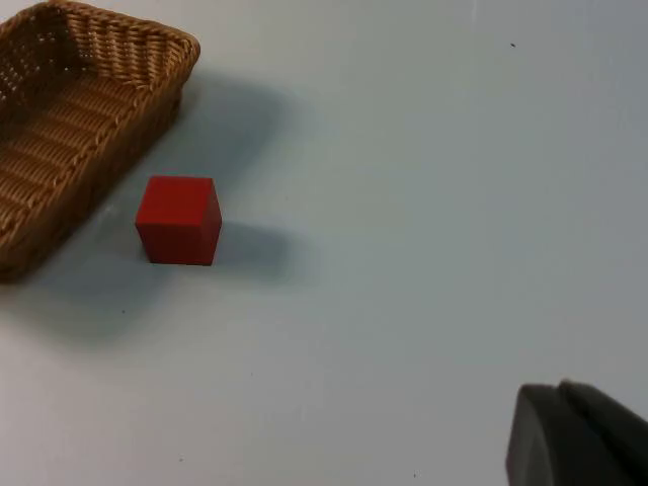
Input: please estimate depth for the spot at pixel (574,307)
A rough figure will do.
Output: ~0.45 metres.
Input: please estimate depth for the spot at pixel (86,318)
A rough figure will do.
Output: ~0.46 metres.
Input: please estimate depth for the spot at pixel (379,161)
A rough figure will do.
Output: ~0.56 metres.
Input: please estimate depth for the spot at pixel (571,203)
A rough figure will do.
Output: ~0.52 metres.
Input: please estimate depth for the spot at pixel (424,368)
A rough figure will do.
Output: ~0.43 metres.
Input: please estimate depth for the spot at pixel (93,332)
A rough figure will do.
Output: ~0.45 metres.
